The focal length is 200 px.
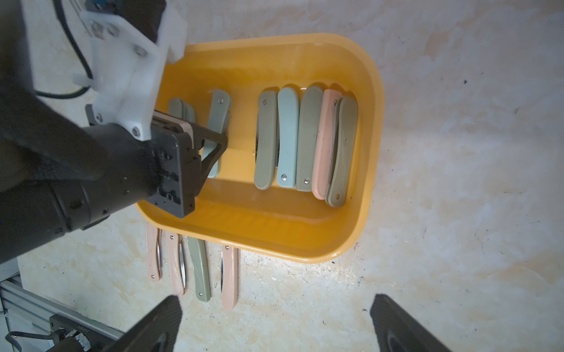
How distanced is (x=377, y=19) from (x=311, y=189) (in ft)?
0.519

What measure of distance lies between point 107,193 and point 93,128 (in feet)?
0.129

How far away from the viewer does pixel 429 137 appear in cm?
18.2

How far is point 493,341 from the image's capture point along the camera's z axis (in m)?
0.191

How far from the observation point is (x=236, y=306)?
282 millimetres

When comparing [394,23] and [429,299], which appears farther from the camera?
[429,299]

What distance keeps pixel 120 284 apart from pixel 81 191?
34.5cm

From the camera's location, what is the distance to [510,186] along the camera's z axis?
0.556 ft

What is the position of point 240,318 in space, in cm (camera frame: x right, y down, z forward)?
(-5.3, 18.1, 28.2)

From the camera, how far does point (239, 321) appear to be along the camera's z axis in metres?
0.284

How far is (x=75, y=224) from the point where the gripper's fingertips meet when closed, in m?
0.114

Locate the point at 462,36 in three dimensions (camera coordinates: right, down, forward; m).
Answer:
(0.152, -0.113, 0.164)

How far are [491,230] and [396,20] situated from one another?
196 millimetres

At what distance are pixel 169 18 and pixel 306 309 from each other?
11.63 inches

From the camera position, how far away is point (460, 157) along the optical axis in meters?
0.177

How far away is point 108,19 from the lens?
0.113 m

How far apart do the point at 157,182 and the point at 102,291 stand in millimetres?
378

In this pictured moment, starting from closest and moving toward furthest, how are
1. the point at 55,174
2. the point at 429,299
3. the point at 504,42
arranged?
the point at 55,174
the point at 504,42
the point at 429,299

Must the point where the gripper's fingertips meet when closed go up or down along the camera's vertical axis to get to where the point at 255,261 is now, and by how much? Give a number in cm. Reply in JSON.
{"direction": "down", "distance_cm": 4.6}

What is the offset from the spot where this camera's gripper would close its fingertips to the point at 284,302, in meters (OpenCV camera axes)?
(0.008, 0.094, 0.161)

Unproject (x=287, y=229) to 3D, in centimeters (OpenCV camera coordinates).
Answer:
(1.0, 4.7, 21.2)

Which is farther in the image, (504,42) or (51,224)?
(504,42)

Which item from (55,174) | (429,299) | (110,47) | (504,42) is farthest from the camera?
(429,299)

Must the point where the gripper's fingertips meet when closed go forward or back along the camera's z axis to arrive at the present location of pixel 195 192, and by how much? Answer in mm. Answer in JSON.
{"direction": "forward", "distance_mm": 65}

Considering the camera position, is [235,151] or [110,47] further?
[235,151]

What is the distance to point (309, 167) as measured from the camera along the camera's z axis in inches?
8.11

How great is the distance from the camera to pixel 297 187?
8.46 inches
